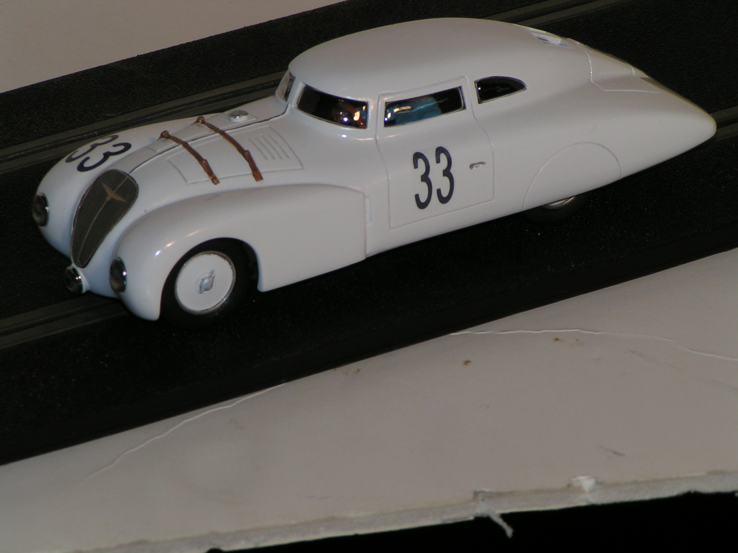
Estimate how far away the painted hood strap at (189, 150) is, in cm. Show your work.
Opposite edges: (161, 132), (219, 182)
Real size ≈ 1.5 cm
Size in the image = √((219 − 161)² + (182 − 132)²) = 77 px
Focal length ≈ 4380 px
Depth = focal length × real size ÷ size in the image = 4380 × 1.5 ÷ 77 = 85.3 cm
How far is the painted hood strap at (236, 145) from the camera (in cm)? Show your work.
Opposite edges: (200, 116), (262, 179)
Real size ≈ 1.8 cm
Size in the image = √((262 − 200)² + (179 − 116)²) = 88 px
Depth = focal length × real size ÷ size in the image = 4380 × 1.8 ÷ 88 = 89.6 cm
